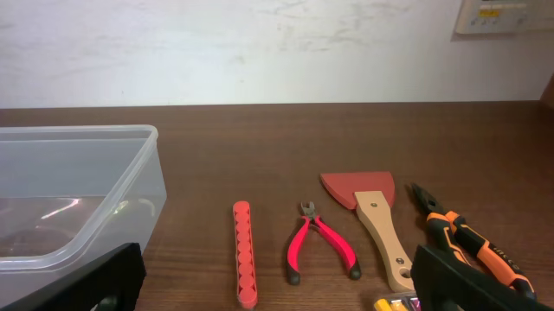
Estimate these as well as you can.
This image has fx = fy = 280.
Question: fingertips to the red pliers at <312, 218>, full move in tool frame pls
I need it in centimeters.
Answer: right: 4.2 centimeters / down: 12.7 centimeters / forward: 18.7 centimeters

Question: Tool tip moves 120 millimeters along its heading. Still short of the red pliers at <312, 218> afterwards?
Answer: yes

